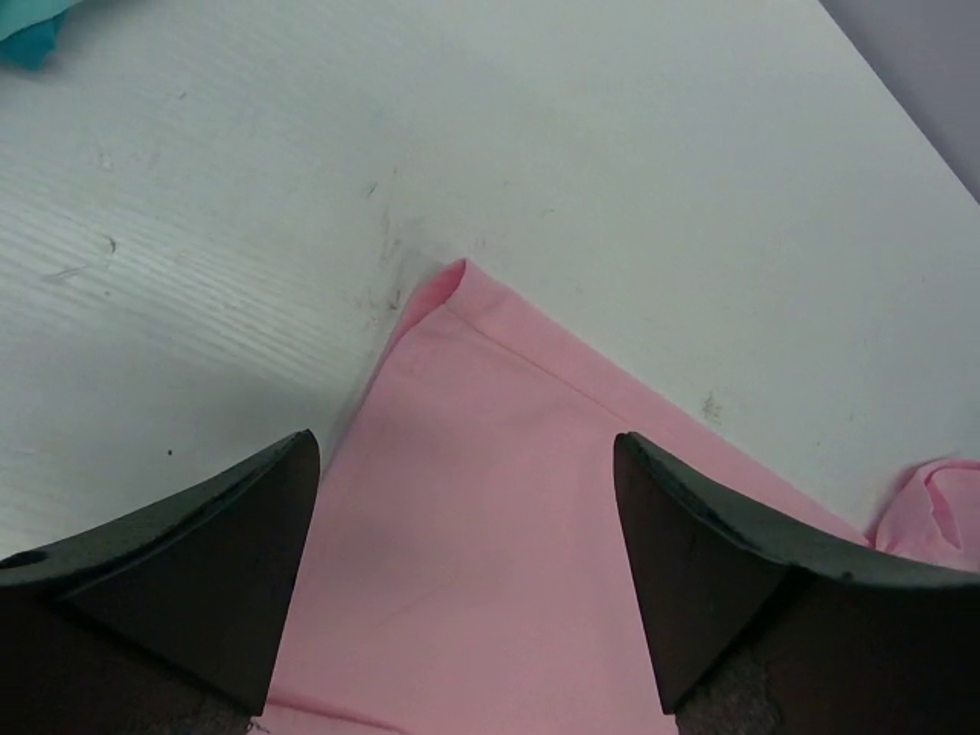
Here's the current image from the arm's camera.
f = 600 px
| fingertip plane to the pink cloth seen at (464, 604) | 6 mm |
| hand lateral shift for the pink cloth seen at (464, 604) | Left 5 mm |
